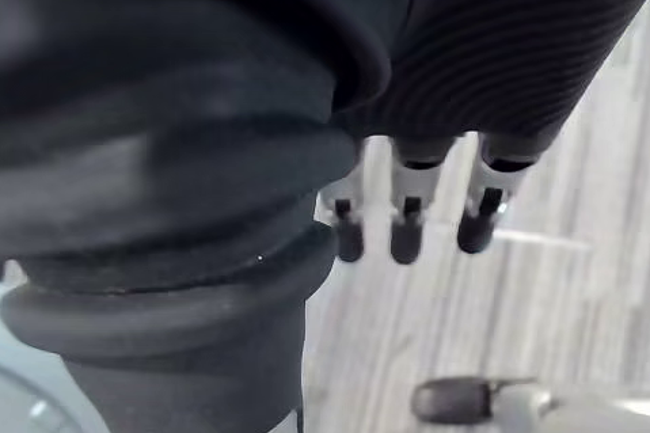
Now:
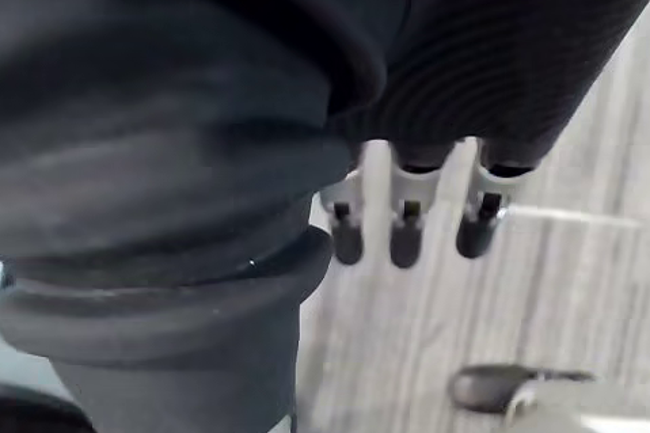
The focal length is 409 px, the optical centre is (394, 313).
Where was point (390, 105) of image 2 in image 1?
on the gripper
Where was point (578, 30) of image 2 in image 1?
on the gripper
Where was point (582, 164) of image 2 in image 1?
[539, 191]
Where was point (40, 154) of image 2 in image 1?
on the gripper
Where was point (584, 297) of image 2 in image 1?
[542, 312]
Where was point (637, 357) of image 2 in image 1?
[592, 369]
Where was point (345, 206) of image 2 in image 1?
on the gripper
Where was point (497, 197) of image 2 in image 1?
on the gripper
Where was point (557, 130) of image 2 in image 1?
on the gripper
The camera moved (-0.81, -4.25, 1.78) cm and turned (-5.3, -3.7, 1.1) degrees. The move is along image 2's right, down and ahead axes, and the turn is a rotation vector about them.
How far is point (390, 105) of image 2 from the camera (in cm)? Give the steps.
Match in image 1: it moves with the camera, so can't triangulate
Estimated depth ≈ 7.4 cm
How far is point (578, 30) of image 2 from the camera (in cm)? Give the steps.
Match in image 1: it moves with the camera, so can't triangulate
Estimated depth ≈ 6.4 cm
